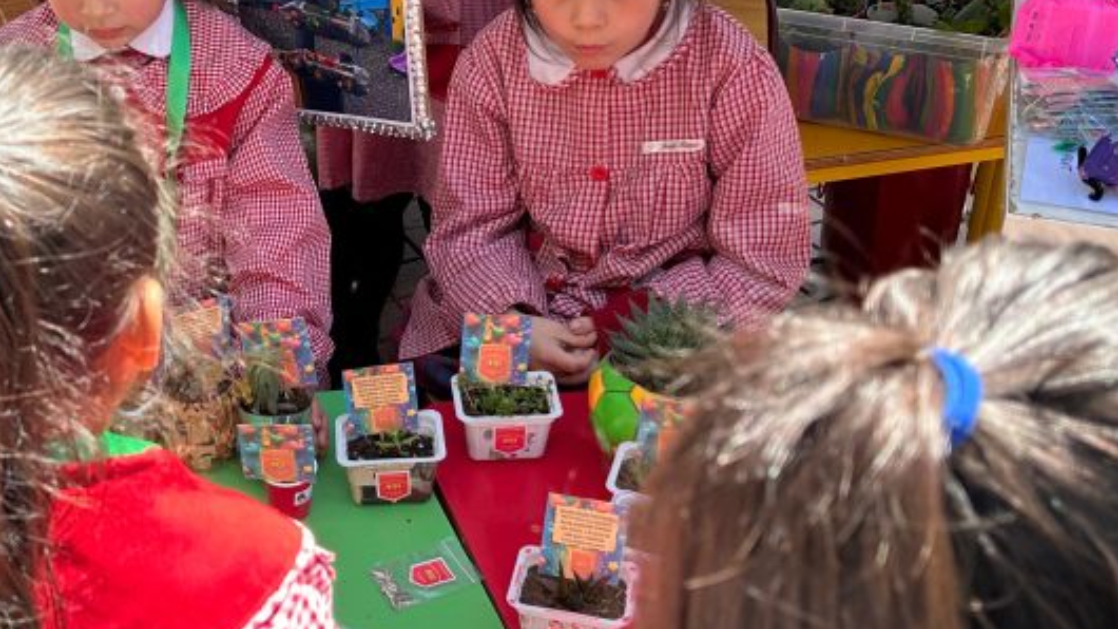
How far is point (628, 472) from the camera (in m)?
1.889
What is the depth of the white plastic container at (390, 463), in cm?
195.0
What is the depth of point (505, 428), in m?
2.008
